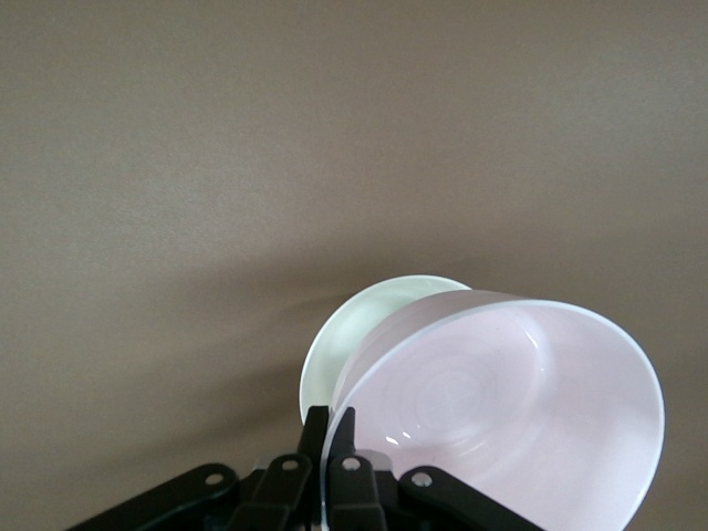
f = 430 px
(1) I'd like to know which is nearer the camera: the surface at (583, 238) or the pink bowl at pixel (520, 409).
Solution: It looks like the pink bowl at pixel (520, 409) is nearer.
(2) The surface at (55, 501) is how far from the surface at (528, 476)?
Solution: The distance is about 0.247 meters.
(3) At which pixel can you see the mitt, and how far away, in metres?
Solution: This image doesn't seem to have a mitt in it.
